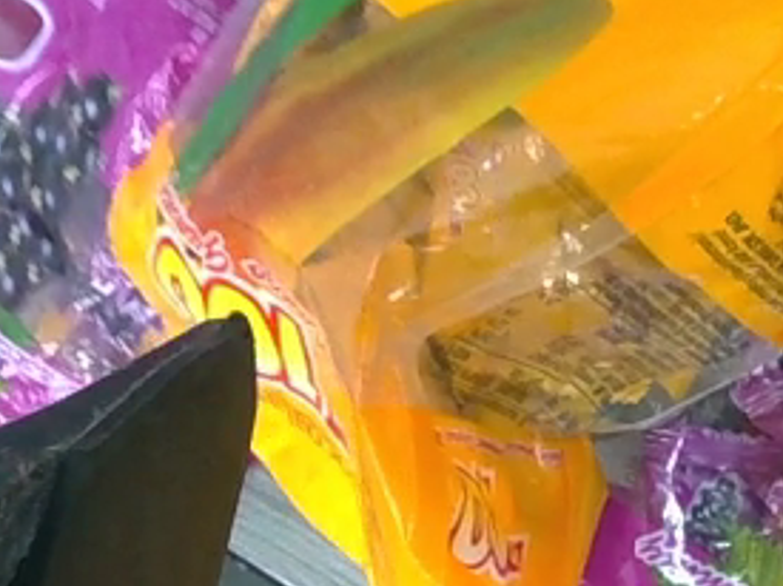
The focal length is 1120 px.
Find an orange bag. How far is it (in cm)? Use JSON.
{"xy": [545, 166], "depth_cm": 16.8}
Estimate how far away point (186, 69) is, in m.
0.249
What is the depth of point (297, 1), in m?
0.204
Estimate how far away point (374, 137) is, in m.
0.180
